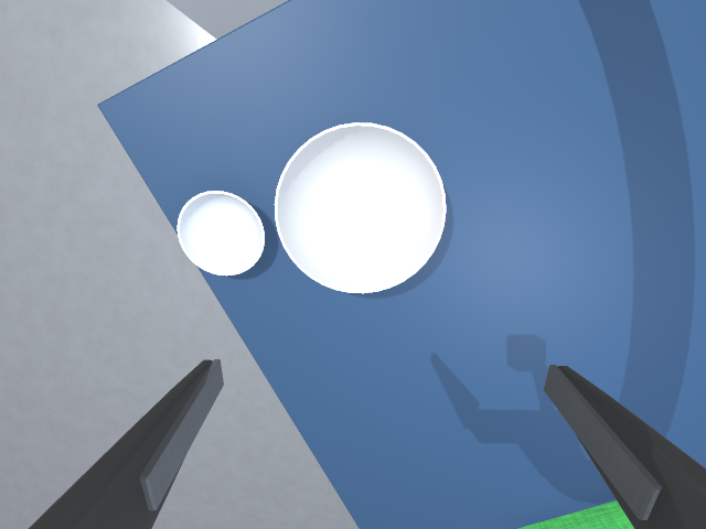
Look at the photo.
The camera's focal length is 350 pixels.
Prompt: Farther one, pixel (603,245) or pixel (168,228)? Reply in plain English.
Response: Pixel (168,228), it's more distant.

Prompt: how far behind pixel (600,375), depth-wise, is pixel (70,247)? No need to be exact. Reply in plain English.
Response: 78 centimetres farther.

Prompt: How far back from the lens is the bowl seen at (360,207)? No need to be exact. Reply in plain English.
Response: 42 centimetres.

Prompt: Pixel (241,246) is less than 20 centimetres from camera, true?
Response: No

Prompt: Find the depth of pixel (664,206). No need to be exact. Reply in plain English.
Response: Around 42 centimetres.

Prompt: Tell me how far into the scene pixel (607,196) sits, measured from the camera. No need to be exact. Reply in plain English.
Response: Close to 42 centimetres.

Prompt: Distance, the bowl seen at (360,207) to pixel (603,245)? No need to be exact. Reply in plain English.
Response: That's roughly 31 centimetres.

